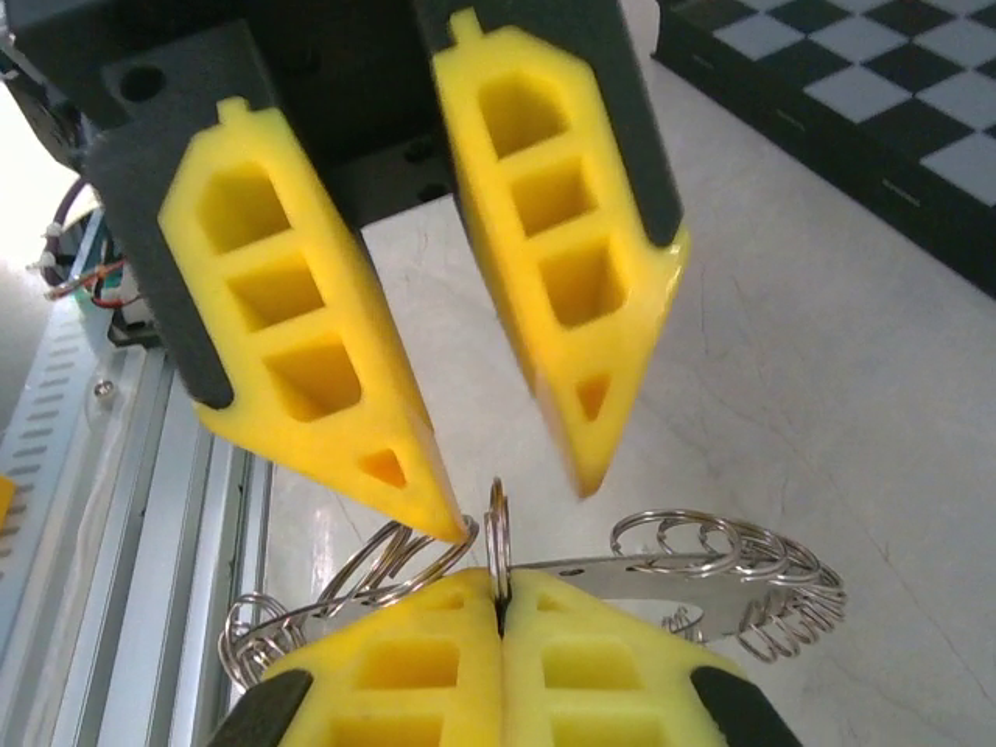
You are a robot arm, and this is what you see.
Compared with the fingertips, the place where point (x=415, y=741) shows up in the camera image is lower.
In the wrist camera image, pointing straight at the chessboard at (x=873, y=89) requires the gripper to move up.
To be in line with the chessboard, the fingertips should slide 210 millimetres to the right.
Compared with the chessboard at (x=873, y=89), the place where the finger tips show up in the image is lower.
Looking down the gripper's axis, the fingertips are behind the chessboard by 305 millimetres.
